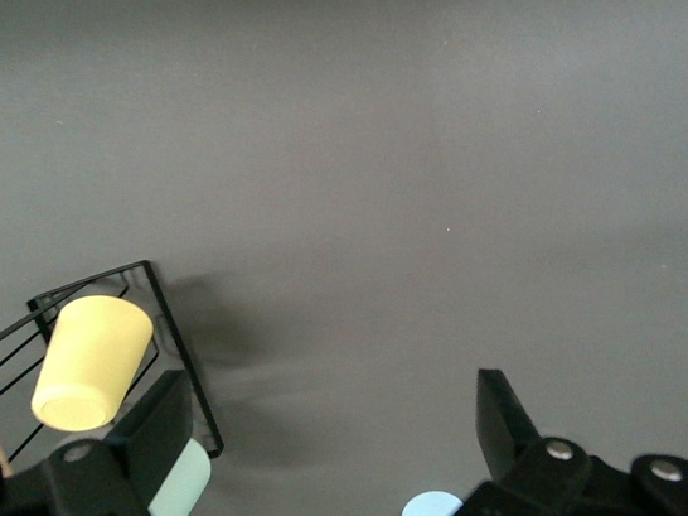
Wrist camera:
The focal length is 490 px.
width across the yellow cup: 0.067 meters
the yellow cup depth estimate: 0.388 meters
